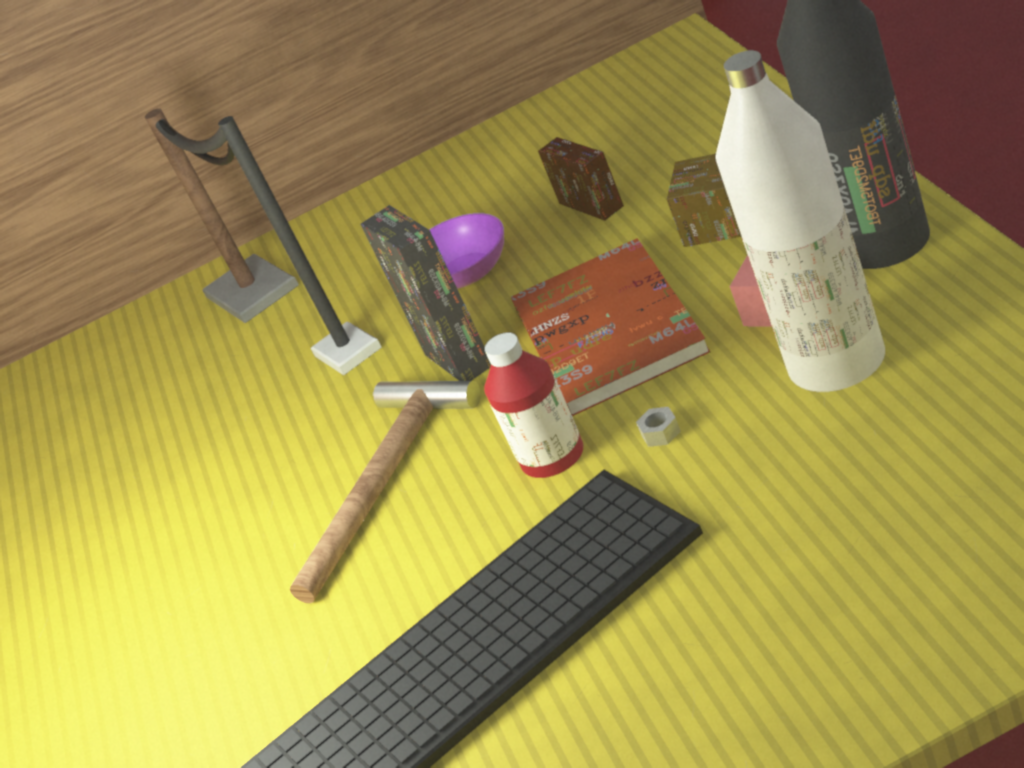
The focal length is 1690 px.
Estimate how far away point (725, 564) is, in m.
1.36
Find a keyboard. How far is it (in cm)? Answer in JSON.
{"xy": [489, 634], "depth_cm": 136.9}
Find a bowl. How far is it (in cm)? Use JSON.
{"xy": [469, 246], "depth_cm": 187.3}
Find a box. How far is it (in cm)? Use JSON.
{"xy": [427, 293], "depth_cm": 162.1}
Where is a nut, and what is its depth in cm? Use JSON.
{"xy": [658, 426], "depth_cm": 149.7}
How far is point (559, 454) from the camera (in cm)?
151.3
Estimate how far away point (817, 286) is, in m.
1.41
